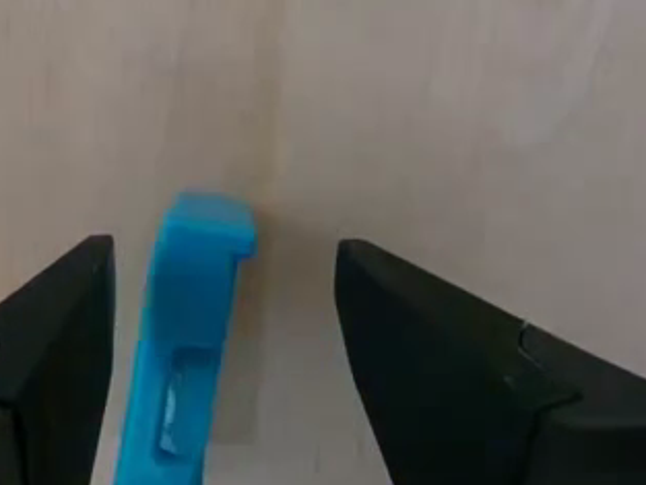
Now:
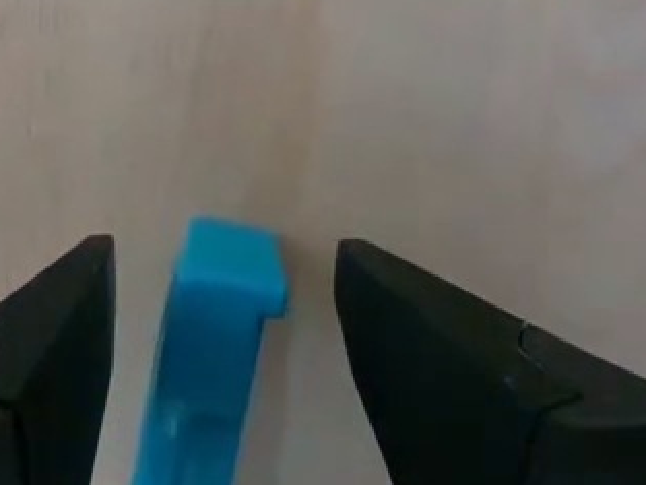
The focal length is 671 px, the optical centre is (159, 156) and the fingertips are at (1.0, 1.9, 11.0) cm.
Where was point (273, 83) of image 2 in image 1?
[245, 75]
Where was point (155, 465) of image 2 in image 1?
[146, 395]
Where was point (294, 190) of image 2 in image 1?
[264, 166]
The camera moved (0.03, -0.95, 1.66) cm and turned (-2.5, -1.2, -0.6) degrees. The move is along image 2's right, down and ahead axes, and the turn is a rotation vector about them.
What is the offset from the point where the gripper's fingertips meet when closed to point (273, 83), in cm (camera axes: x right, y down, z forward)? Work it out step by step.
Same point in image 1: (245, 75)
Lens distortion: small
Corrected for the turn = (245, 75) rotated by (2.5, 1.2, 0.6) degrees = (261, 46)
Parallax in y = 46 - 83 = -37 px
Pixels from centre = 46 - 156 = -110 px
Depth = (focal length * move down - pixels from centre * move ahead) / parallax = (671 * (-0.95) - (-110) * 1.66) / (-37) = (-637.45 - (-182.6)) / (-37) = -454.85 / (-37) = 12.3 cm
Right of the camera = (x - centre x) * depth / focal length = (273 - 159) * 12.3 / 671 = 2.1 cm
Down from the camera = (y - centre y) * depth / focal length = (83 - 156) * 12.3 / 671 = -1.3 cm
From the fingertips = (right, down, depth) - fingertips = (2.1, -1.3, 12.3) - (1.0, 1.9, 11.0) = (1.1, -3.2, 1.3) cm
Between the fingers? no
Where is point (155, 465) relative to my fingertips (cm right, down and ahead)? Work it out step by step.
Same point in image 1: (146, 395)
Lens distortion: small
Corrected for the turn = (146, 395) rotated by (2.5, 1.2, 0.6) degrees = (158, 362)
Parallax in y = 362 - 465 = -103 px
Pixels from centre = 362 - 156 = 206 px
Depth = (focal length * move down - pixels from centre * move ahead) / parallax = (671 * (-0.95) - 206 * 1.66) / (-103) = (-637.45 - 341.96) / (-103) = -979.41 / (-103) = 9.5 cm
Right of the camera = (x - centre x) * depth / focal length = (155 - 159) * 9.5 / 671 = -0.1 cm
Down from the camera = (y - centre y) * depth / focal length = (465 - 156) * 9.5 / 671 = 4.4 cm
From the fingertips = (right, down, depth) - fingertips = (-0.1, 4.4, 9.5) - (1.0, 1.9, 11.0) = (-1.1, 2.5, -1.5) cm
Between the fingers? no
